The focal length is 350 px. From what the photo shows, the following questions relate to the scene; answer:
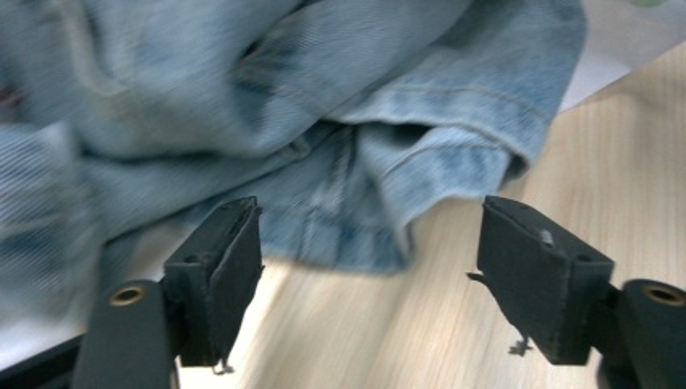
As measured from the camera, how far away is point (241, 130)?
12.3 cm

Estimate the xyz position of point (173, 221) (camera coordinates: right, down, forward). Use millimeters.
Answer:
(-65, 10, 135)

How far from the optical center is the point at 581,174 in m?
0.166

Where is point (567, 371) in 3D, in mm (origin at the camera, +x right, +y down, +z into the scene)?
(81, 64, 126)

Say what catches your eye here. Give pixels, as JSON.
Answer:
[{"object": "pale blue denim garment", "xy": [324, 122]}]

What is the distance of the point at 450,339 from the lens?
0.422 feet

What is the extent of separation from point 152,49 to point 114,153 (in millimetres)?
42

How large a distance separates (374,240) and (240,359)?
0.065 meters

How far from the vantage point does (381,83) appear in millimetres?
142

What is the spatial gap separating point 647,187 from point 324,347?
168 mm

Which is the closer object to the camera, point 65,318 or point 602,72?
point 65,318

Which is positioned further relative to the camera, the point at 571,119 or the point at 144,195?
the point at 571,119

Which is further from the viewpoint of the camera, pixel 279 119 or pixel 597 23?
pixel 597 23

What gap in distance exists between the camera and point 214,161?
140 mm

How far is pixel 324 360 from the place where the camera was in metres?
0.122

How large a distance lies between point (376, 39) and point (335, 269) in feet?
0.290

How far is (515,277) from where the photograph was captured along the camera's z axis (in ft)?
0.266

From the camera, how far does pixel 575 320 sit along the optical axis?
2.67 inches
